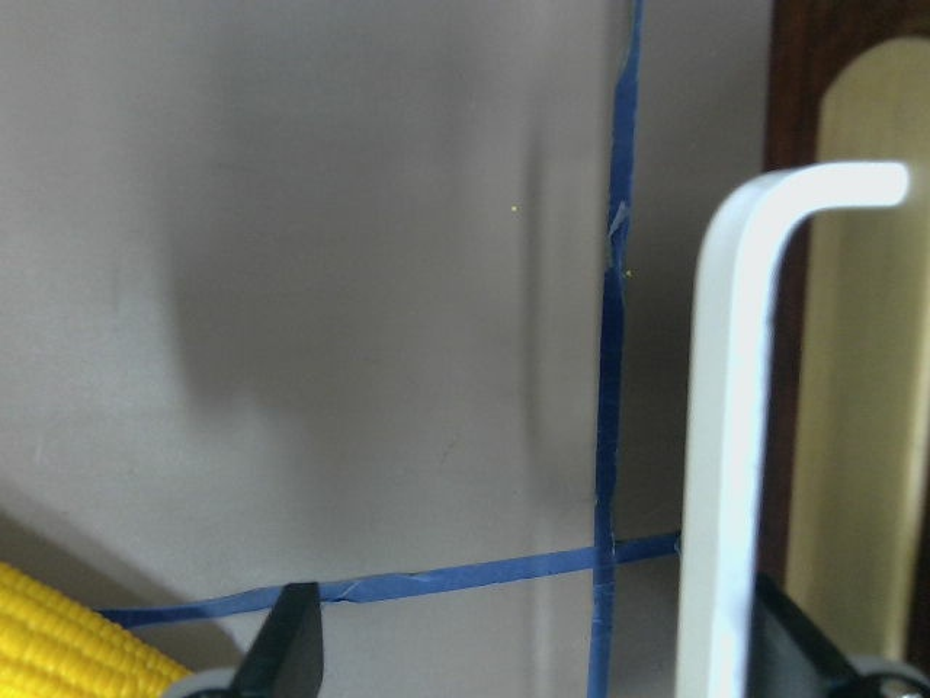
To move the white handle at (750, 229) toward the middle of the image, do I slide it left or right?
left
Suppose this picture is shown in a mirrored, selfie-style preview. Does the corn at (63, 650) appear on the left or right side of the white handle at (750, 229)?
right
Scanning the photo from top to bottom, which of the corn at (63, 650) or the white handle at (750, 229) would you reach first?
the white handle
